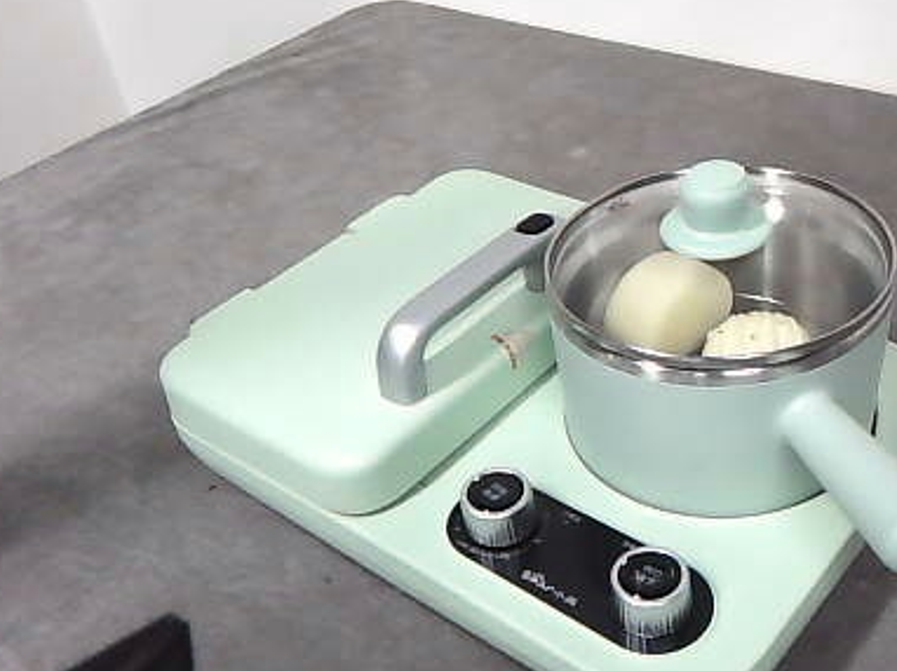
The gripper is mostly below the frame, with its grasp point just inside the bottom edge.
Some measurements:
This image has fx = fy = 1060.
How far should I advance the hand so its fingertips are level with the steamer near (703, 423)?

30.2 centimeters

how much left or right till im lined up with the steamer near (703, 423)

right 6.5 centimeters

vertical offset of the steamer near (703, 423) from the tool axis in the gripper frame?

down 9.9 centimeters

